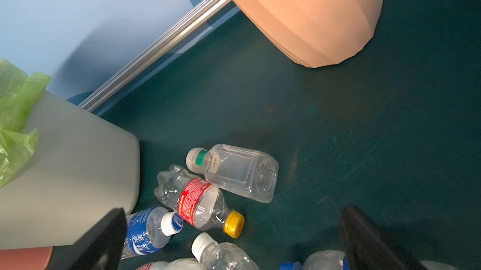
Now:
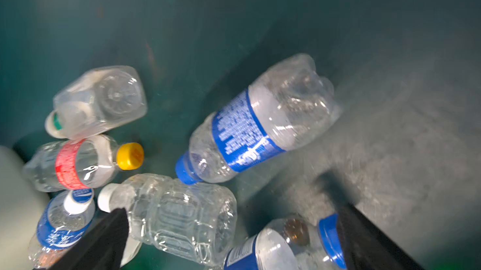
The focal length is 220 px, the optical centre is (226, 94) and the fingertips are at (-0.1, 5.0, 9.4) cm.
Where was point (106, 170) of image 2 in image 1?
[204, 216]
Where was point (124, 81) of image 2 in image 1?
[269, 170]
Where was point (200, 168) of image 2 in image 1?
out of view
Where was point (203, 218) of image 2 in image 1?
out of view
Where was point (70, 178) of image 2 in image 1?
[187, 206]
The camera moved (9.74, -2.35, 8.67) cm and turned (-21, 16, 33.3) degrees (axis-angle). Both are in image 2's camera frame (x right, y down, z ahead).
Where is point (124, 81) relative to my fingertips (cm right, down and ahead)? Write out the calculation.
Match in image 1: (269, 170)
Lens distortion: small
With the camera's turn undone = (269, 170) rotated by (21, -16, -33.3) degrees = (219, 73)
Shift in x = 219 - 124 = 95 px
Pixels from centre = 219 - 226 = -7 px
Depth = (focal length * move right - pixels from centre * move ahead) / shift = (220 * 9.74 - (-7) * 8.67) / 95 = (2142.8 - (-60.69)) / 95 = 2203.49 / 95 = 23.2 cm
Right of the camera = (x - centre x) * depth / focal length = (124 - 226) * 23.2 / 220 = -10.8 cm
Down from the camera = (y - centre y) * depth / focal length = (81 - 94) * 23.2 / 220 = -1.4 cm
From the fingertips = (right, down, depth) - fingertips = (-10.8, -1.4, 23.2) - (-0.1, 5.0, 9.4) = (-10.7, -6.4, 13.8) cm
Between the fingers? no
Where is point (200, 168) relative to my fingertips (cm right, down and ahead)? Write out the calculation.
Match in image 1: out of view, so can't triangulate
Depth: about 18.7 cm
Right of the camera: about -2.2 cm
Down from the camera: about 6.0 cm
From the fingertips = (right, down, depth) - fingertips = (-2.2, 6.0, 18.7) - (-0.1, 5.0, 9.4) = (-2.1, 1.0, 9.3) cm
Between the fingers? no
